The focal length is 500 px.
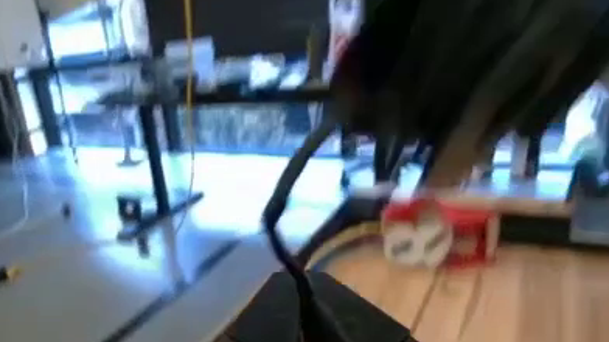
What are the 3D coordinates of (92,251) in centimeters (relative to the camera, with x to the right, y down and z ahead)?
(-120.7, 45.2, 270.5)

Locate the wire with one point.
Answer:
(292, 269)

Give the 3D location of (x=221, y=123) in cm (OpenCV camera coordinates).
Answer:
(-65.1, -36.2, 386.0)

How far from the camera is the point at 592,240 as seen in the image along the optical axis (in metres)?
0.63

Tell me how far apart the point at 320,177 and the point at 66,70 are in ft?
7.54

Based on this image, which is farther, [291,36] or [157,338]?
[291,36]

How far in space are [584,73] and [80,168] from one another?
451.2 cm

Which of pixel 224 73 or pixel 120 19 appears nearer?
pixel 224 73

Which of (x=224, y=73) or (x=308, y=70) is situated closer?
(x=308, y=70)

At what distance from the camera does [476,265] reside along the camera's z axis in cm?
62.2

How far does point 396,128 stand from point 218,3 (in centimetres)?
357.1

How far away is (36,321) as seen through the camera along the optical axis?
2.03m

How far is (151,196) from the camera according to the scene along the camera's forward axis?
10.751 feet

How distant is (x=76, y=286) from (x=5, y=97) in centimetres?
248.3

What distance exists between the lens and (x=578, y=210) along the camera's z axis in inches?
27.03

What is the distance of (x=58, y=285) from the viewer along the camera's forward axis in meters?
2.34

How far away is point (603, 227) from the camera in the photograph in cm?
64.2

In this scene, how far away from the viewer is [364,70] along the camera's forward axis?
16.2 cm
